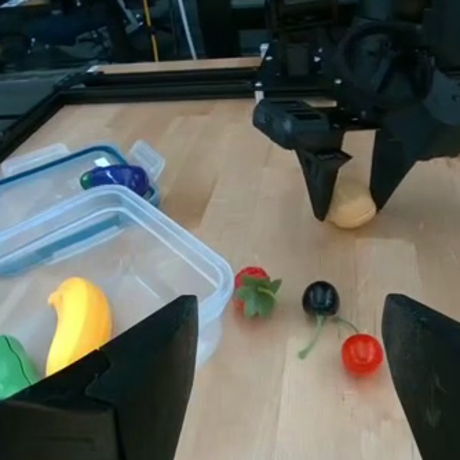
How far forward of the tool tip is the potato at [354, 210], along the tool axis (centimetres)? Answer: 25 centimetres ahead.
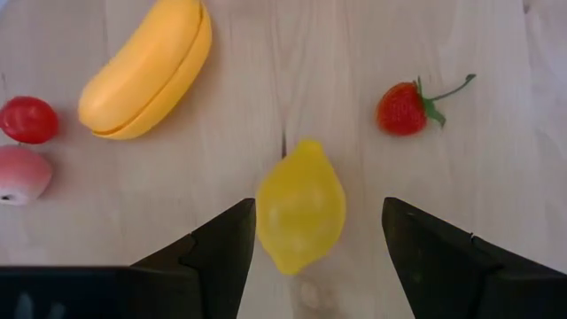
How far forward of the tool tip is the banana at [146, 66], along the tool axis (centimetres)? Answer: 4 centimetres ahead.
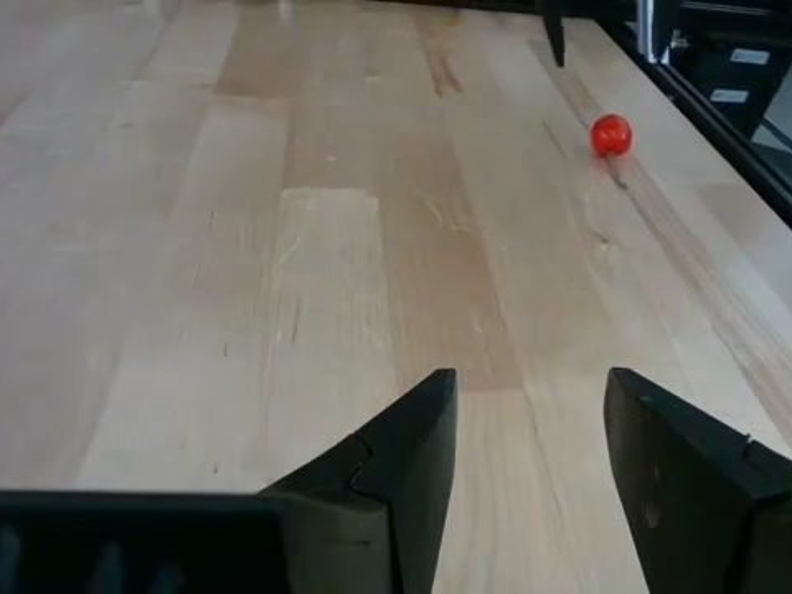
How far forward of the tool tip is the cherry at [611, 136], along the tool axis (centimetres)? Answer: 25 centimetres ahead.
